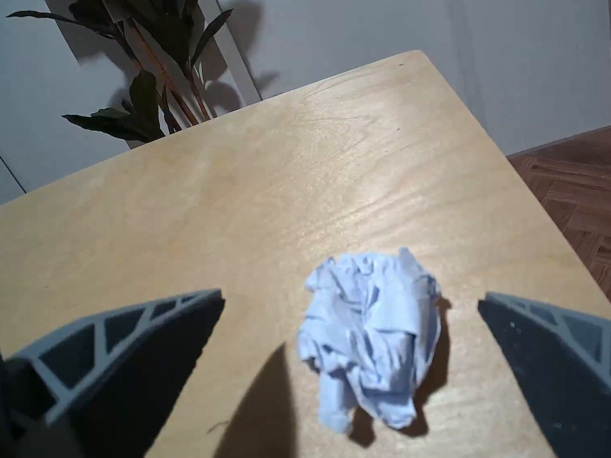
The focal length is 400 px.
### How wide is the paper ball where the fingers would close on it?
3.8 centimeters

